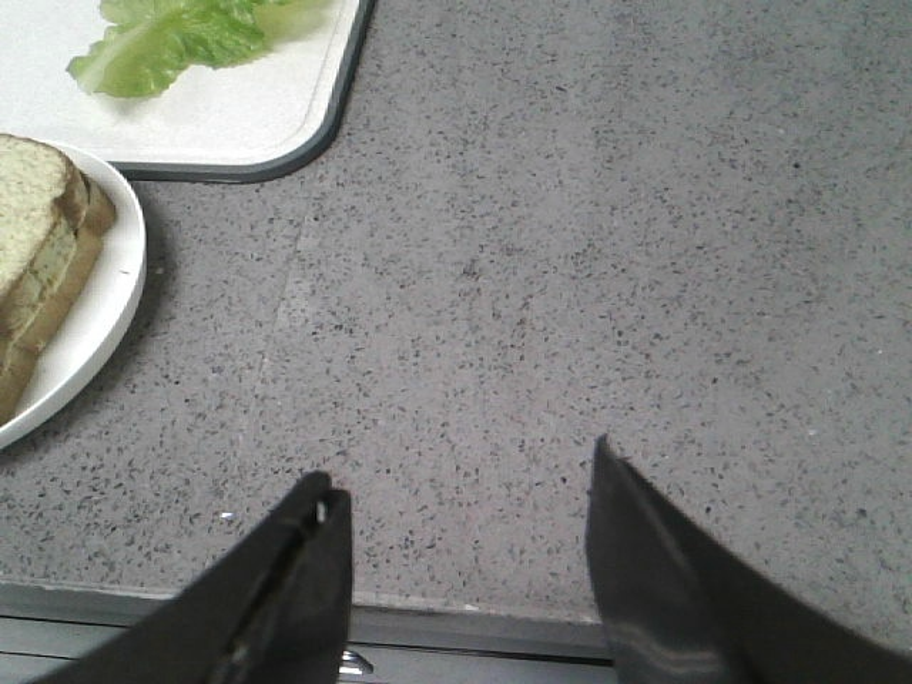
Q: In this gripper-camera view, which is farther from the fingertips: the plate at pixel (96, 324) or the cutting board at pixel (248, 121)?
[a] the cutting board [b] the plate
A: a
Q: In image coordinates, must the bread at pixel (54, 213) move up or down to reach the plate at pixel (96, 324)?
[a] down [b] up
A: a
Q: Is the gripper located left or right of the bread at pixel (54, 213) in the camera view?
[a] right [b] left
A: a
